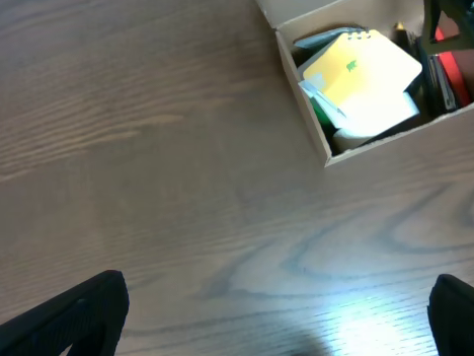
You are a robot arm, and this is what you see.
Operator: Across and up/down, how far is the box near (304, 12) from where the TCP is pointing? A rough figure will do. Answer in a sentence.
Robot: Aligning the claw with the box in the gripper frame takes 0.03 m to the right and 0.07 m up.
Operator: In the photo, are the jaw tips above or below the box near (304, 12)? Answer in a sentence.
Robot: In the photo, the jaw tips are below the box near (304, 12).
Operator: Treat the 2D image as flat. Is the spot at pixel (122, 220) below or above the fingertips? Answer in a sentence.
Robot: In the 2D image, the spot at pixel (122, 220) is above the fingertips.
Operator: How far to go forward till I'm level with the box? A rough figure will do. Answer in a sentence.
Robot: Along the gripper's pointing direction, the box lies ahead of the fingertips by 0.28 m.
